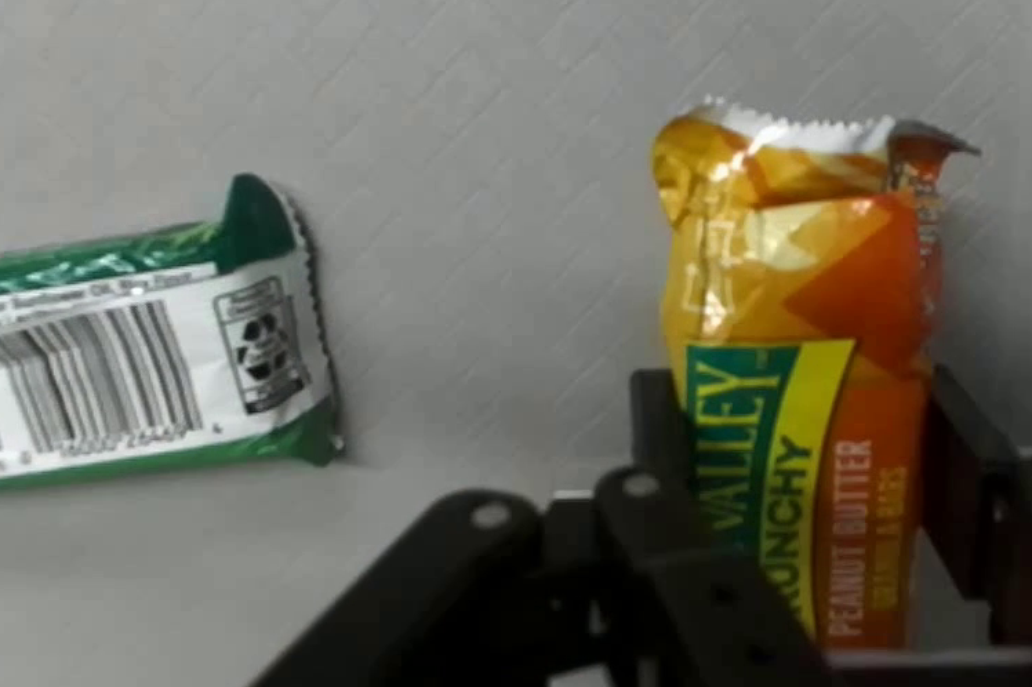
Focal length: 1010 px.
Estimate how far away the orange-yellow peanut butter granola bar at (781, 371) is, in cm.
14.6
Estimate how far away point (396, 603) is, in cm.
10.3
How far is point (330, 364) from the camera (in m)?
0.200
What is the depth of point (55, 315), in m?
0.173
